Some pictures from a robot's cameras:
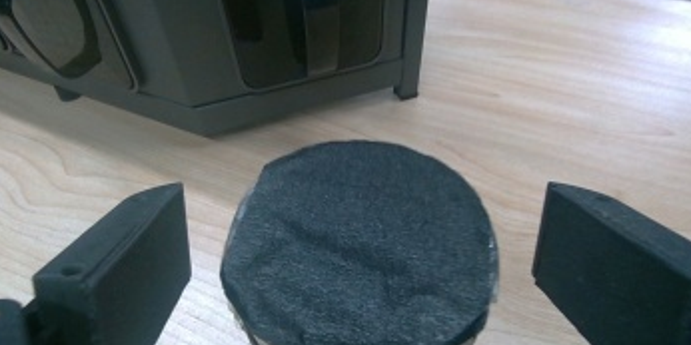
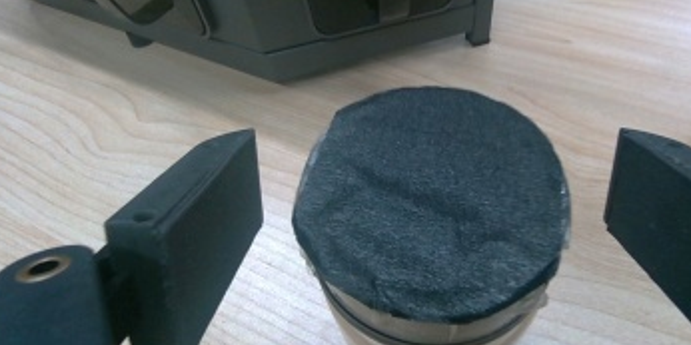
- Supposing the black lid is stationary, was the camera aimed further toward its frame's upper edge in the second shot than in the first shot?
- no
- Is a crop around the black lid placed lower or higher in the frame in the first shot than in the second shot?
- lower
